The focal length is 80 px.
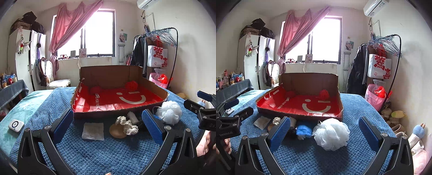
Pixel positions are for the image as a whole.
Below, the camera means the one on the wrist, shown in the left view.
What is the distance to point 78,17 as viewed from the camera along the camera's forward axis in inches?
55.32

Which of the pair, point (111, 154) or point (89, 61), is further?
point (89, 61)

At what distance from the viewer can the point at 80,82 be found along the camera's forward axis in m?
0.39

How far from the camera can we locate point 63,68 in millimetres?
1826

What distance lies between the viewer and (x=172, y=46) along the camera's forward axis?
81.0cm

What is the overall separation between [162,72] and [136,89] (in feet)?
2.66

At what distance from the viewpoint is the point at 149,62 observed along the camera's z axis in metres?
1.07

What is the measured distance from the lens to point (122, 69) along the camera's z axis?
1.528ft

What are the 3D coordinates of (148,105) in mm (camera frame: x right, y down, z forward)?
(139, 65, 252)

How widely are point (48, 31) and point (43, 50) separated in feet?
1.84

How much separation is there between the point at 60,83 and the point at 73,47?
3.157ft

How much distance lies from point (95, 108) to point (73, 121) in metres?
0.10

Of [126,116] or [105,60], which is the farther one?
[105,60]

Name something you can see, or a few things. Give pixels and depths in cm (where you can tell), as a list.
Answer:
- tan sponge [117,133]: 18.8 cm
- white gadget [16,126]
- cardboard box [110,72]: 46.2 cm
- white cloth square [93,130]: 20.1 cm
- white mesh pouf [169,112]
- blue bedspread [94,154]: 13.1 cm

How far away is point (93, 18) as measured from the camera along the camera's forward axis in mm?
1586

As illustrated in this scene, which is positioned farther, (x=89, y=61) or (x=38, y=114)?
(x=89, y=61)

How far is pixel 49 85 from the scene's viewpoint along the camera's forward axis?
1385mm

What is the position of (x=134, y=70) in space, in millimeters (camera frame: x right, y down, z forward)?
(161, -96, 477)
